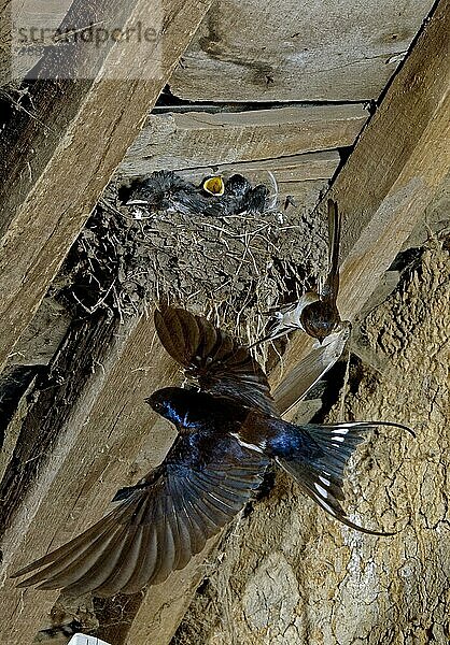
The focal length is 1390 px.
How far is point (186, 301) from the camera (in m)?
0.990
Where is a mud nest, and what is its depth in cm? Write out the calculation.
Position in the image: (196, 253)
Edges: (71, 251), (325, 255)
Span in the image = √((325 - 71)² + (255 - 251)²) = 254 px
Real span ≈ 17.7 cm
Distance = focal length · real span / span in the image = 1390 · 17.7 / 254 = 96.9 cm
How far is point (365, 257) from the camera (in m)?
1.069
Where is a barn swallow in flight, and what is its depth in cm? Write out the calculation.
Position in the image: (200, 468)
Edges: (68, 590), (271, 400)
Span in the image = √((271 - 68)² + (590 - 400)²) = 278 px
Real span ≈ 18.3 cm
Distance = focal length · real span / span in the image = 1390 · 18.3 / 278 = 91.5 cm
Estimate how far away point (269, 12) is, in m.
0.876
